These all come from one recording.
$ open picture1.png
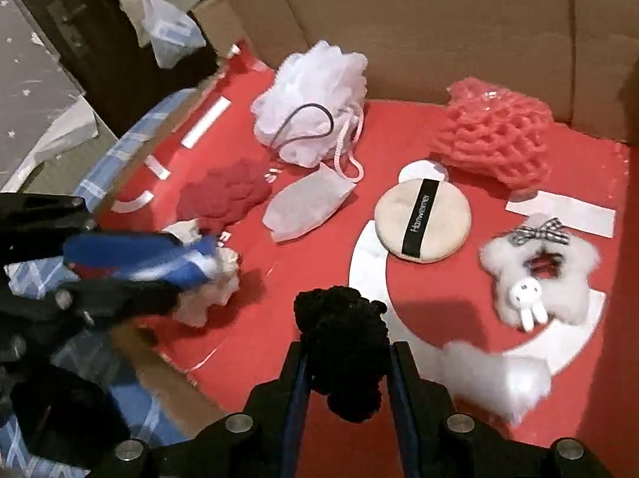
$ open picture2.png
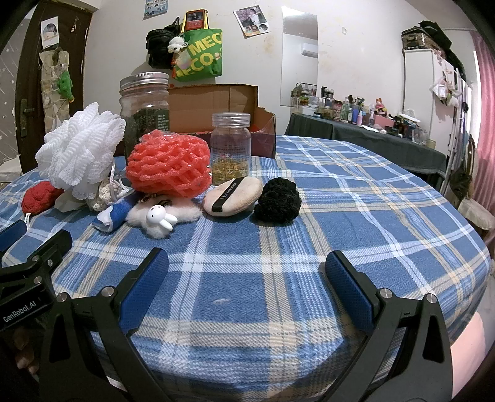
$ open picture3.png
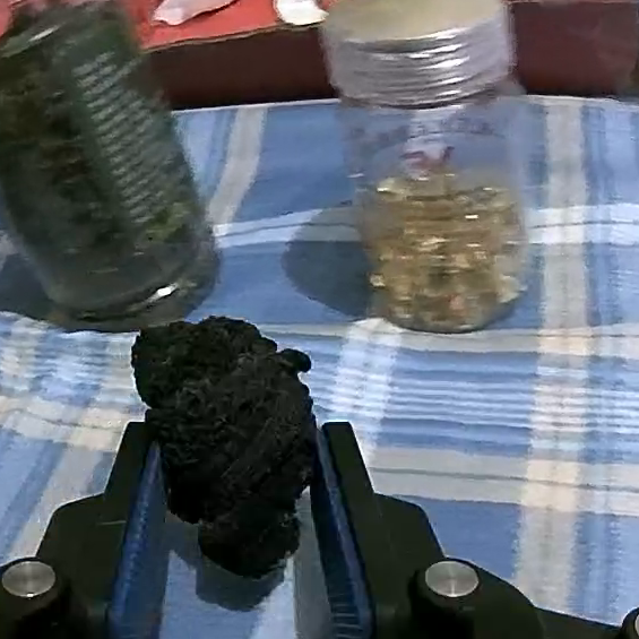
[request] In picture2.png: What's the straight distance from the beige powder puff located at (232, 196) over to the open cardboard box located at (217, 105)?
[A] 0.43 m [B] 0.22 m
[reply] [A]
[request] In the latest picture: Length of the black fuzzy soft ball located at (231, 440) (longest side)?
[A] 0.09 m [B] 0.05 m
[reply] [B]
